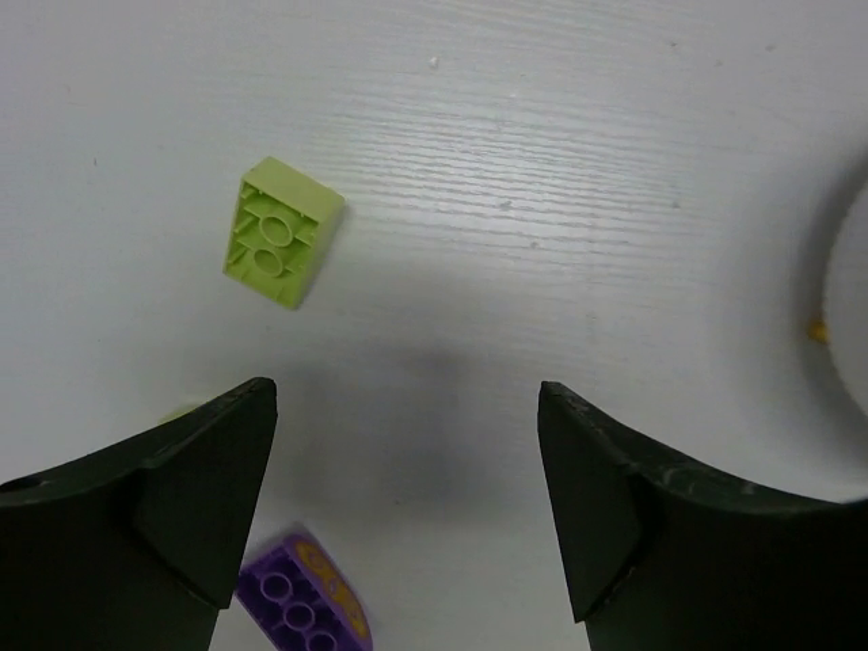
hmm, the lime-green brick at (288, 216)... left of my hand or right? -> Left, no doubt.
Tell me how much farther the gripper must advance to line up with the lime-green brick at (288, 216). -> 2.6 in ahead.
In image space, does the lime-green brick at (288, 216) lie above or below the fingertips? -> The lime-green brick at (288, 216) appears above the fingertips in the image.
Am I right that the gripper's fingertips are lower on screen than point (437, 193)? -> Yes.
